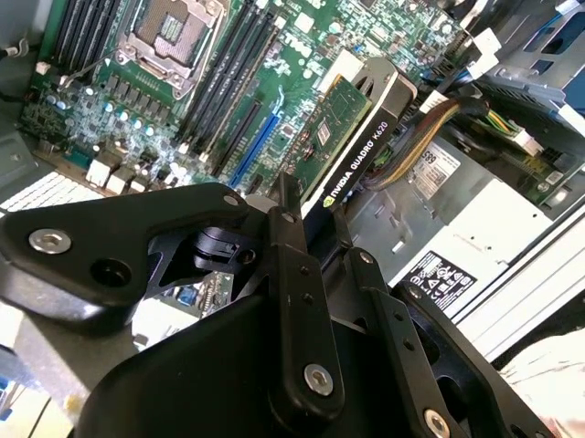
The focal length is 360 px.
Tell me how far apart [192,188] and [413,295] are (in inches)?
2.99

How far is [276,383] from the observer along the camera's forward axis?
0.06 meters

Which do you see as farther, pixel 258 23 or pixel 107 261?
pixel 258 23

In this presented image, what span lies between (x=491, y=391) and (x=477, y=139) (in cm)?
29.4

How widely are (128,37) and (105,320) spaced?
1.074 ft

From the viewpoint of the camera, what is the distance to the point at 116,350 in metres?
0.06

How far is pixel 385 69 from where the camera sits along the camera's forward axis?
0.431ft

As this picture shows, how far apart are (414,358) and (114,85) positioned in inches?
13.85

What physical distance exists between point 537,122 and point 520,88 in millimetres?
51

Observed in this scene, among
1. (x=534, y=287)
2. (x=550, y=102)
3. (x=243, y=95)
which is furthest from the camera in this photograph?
(x=534, y=287)

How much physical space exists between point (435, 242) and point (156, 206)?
217mm

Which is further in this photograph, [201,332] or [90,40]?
[90,40]

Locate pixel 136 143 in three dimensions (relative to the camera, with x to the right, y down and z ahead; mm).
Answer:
(-156, -75, 363)

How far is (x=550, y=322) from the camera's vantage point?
51.6 centimetres

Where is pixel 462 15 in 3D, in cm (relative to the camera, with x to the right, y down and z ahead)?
(15.2, -18.1, 32.0)

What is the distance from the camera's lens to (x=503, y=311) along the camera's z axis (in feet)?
1.67

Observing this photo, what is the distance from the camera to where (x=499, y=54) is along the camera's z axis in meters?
0.28

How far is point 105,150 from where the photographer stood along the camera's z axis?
1.196 ft

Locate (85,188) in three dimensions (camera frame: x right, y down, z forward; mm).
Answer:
(-198, -29, 345)

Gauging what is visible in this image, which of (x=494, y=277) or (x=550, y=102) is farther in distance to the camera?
(x=494, y=277)

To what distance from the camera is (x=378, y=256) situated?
0.30m

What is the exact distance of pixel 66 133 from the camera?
35.7 centimetres

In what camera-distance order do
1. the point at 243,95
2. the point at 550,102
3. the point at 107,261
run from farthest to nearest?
1. the point at 243,95
2. the point at 550,102
3. the point at 107,261
